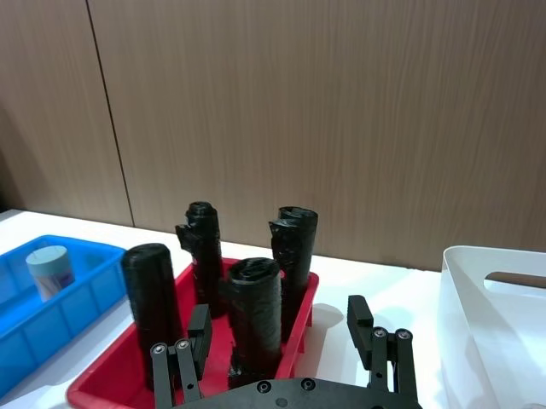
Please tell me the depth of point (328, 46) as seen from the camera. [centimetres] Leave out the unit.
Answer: 47.9
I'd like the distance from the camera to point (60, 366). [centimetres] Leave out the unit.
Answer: 39.5
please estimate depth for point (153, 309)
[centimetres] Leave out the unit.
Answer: 31.6
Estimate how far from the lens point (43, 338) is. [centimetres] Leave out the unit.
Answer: 39.1
